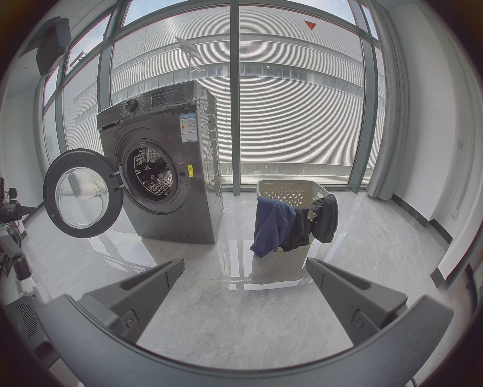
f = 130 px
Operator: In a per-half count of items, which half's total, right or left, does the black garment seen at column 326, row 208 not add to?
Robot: left
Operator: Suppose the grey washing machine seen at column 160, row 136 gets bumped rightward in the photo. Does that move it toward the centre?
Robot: yes
